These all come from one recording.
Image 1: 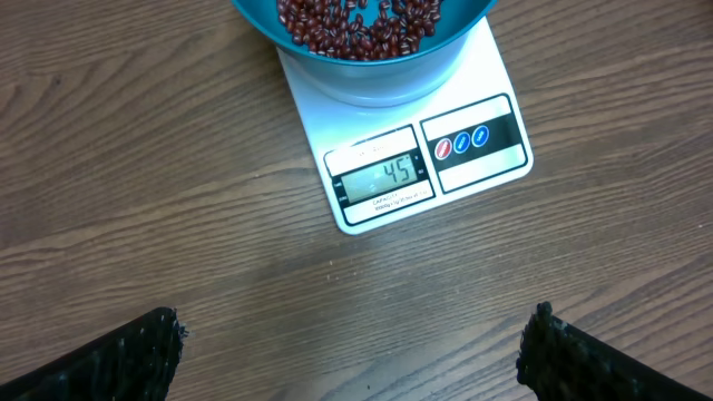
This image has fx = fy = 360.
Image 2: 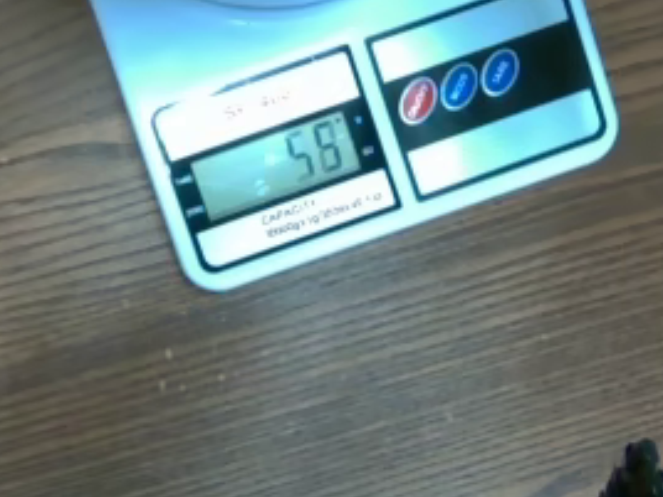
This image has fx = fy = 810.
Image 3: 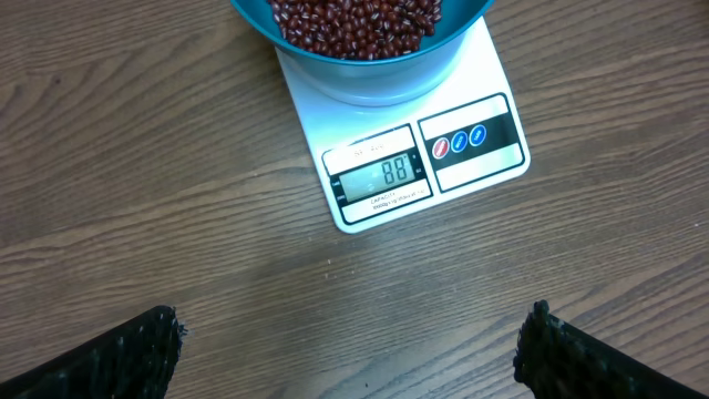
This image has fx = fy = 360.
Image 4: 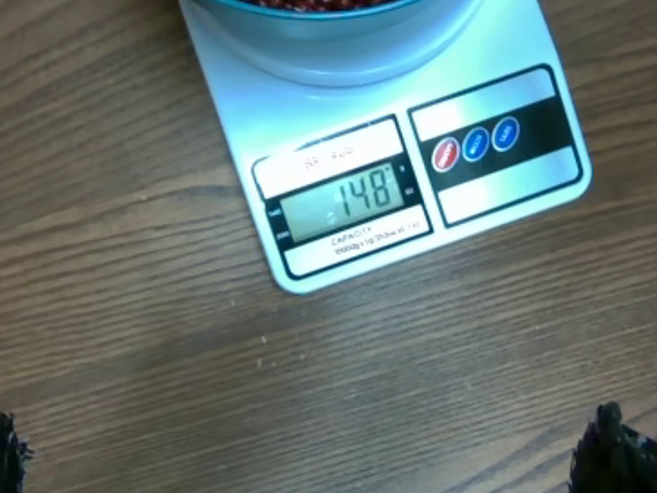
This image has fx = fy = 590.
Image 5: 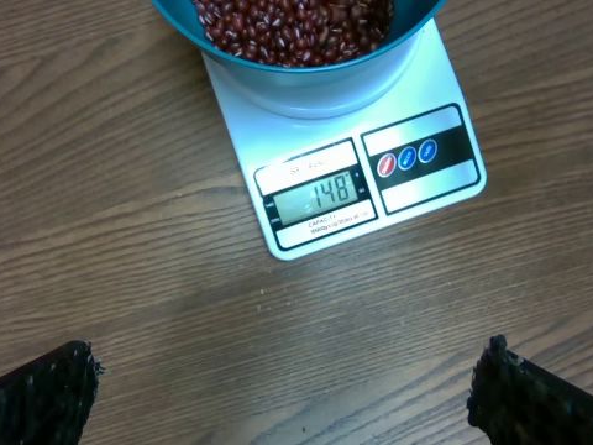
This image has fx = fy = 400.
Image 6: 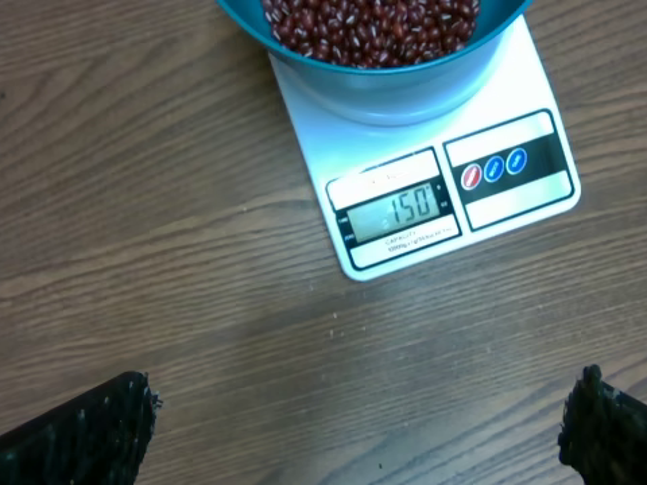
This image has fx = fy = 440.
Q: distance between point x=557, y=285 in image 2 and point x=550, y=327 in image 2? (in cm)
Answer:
1.5 cm.
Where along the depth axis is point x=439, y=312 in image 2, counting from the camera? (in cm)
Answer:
28.4 cm.
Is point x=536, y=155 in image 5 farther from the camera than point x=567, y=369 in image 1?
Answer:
Yes.
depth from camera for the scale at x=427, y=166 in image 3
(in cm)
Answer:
26.1 cm.
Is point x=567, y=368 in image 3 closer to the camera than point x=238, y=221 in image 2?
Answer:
Yes.
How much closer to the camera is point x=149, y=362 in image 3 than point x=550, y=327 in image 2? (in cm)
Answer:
20.7 cm.
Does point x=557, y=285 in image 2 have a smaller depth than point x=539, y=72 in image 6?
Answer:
No.
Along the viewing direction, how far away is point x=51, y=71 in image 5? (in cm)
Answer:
28.2 cm.
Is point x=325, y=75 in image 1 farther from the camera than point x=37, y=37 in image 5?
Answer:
No.
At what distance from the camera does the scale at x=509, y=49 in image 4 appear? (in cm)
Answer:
26.3 cm.
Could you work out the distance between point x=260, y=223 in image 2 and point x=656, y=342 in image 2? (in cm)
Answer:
14.4 cm.
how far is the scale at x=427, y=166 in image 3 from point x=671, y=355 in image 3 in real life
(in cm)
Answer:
23.7 cm.
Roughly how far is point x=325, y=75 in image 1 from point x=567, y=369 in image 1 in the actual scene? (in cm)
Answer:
20.6 cm.
